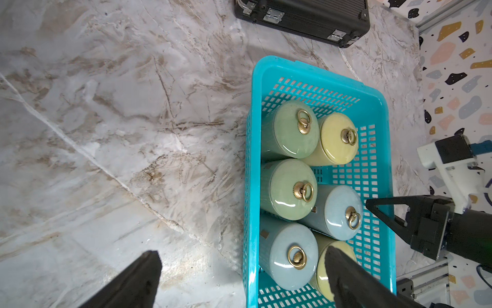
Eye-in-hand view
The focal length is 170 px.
left or right from the jaws to the yellow canister @ (337,148) - right
lateral correction for the black case @ (332,21) - right
closer_to_gripper the pale green tea canister @ (289,125) vs the turquoise basket @ (284,79) - the pale green tea canister
the yellow canister @ (337,148) offset from fingertips along pointing direction - 7.2 in
Wrist-cam up/down from the gripper axis toward the black case @ (332,21) - up
